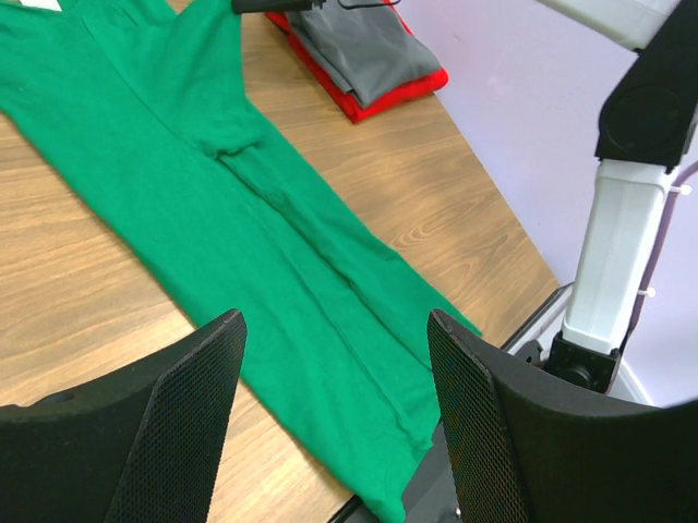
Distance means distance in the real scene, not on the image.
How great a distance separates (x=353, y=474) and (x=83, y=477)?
14.04 inches

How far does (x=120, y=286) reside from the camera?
0.348 meters

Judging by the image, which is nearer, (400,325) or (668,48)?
(668,48)

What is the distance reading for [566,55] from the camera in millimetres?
651

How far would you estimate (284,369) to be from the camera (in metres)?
0.393

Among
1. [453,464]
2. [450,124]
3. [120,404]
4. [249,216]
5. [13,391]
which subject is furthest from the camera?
[450,124]

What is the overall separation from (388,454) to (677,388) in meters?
0.569

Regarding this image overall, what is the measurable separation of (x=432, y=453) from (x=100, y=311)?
0.345m

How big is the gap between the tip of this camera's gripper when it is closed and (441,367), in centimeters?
4.0

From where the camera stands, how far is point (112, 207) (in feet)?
1.197

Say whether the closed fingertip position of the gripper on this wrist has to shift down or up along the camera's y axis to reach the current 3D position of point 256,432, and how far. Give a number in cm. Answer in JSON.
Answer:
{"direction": "down", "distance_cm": 12.1}

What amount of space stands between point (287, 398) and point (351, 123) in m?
0.394

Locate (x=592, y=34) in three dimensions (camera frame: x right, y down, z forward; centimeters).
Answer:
(35.4, -34.1, 61.9)

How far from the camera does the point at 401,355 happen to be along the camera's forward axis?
1.564 ft

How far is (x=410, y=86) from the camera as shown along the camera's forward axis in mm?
671

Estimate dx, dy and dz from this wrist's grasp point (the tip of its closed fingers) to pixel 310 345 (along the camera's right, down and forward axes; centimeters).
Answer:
(-3.4, 5.9, 26.9)

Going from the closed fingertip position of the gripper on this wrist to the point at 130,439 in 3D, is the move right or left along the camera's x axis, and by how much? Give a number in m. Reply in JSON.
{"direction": "left", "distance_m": 0.033}

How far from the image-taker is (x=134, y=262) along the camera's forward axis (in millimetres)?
362

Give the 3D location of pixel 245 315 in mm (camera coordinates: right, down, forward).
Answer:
(-98, 45, 394)

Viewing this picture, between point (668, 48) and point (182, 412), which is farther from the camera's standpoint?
point (668, 48)

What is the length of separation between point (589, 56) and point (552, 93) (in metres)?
0.069

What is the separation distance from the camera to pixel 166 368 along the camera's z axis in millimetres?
93

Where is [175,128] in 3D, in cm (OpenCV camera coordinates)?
(-17.9, -14.1, 43.0)

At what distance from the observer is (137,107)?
1.359 feet

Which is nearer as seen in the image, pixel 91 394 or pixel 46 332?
pixel 91 394

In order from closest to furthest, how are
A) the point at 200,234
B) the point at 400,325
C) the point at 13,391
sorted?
the point at 13,391 → the point at 200,234 → the point at 400,325

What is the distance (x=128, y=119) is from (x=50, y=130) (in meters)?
0.066
